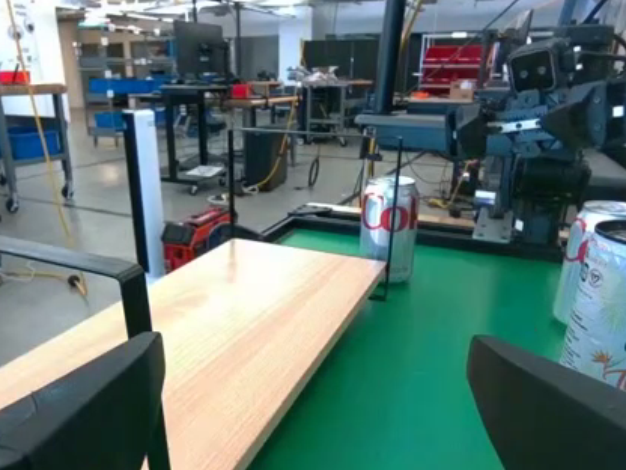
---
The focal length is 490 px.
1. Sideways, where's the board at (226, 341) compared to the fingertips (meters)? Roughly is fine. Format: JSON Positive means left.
{"left_m": 0.05}
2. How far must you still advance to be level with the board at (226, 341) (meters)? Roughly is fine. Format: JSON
{"result_m": 0.24}
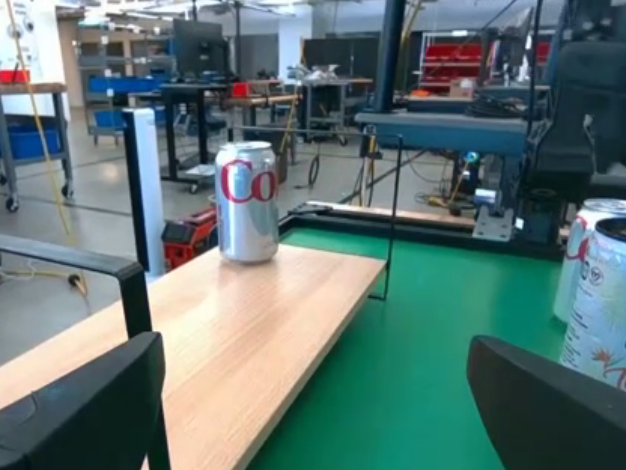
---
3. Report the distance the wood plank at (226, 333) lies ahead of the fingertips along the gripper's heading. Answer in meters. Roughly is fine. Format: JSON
{"result_m": 0.26}
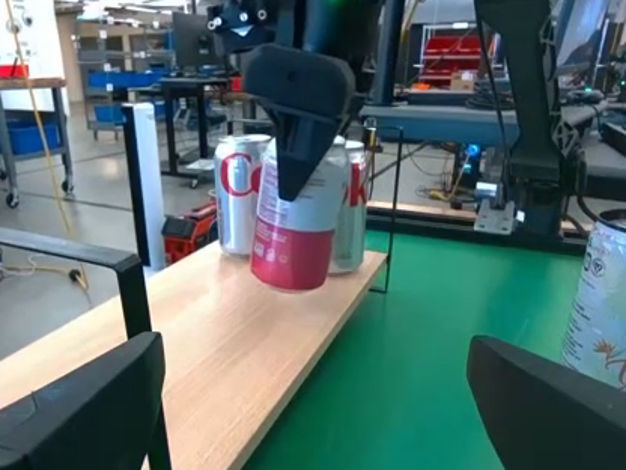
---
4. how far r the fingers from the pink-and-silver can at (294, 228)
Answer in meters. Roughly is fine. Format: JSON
{"result_m": 0.27}
